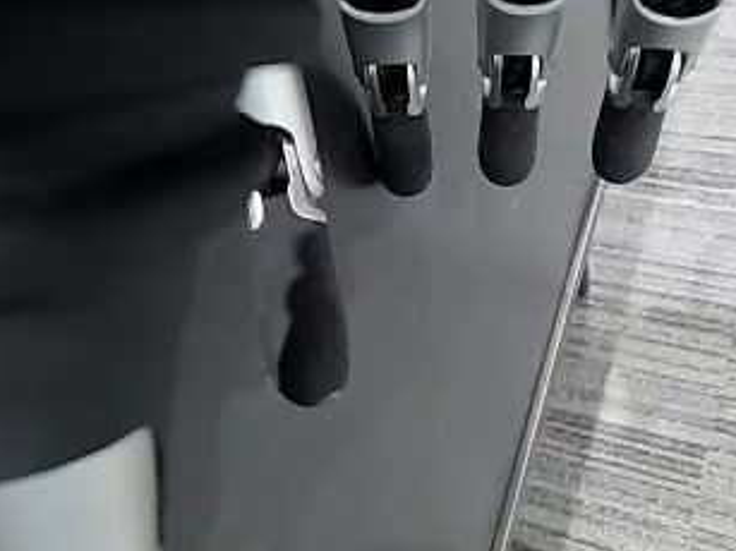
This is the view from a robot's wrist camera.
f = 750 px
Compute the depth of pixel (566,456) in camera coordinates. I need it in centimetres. 58.6 centimetres
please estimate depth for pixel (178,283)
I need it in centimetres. 7.4 centimetres
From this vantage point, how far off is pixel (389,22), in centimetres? 14.2 centimetres
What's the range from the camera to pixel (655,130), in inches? 6.3 inches
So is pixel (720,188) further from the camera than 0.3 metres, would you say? Yes
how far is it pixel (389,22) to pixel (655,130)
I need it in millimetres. 62 millimetres
